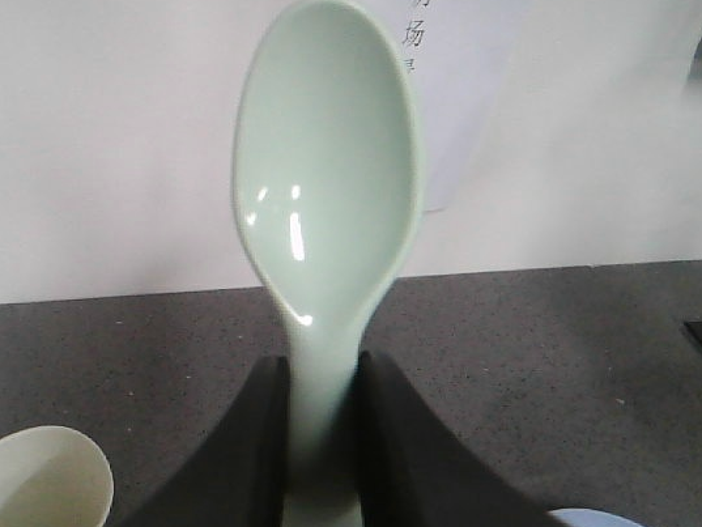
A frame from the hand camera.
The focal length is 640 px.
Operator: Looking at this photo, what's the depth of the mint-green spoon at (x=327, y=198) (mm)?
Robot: 130
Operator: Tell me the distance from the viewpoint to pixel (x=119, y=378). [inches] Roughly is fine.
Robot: 23
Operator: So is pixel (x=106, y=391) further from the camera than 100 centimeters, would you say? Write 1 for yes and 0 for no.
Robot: 0
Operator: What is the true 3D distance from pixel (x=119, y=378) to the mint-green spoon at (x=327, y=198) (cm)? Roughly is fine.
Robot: 50
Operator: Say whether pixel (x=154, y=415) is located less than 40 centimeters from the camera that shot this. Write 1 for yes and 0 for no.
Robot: 0
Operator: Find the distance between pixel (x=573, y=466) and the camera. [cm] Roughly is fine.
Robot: 61
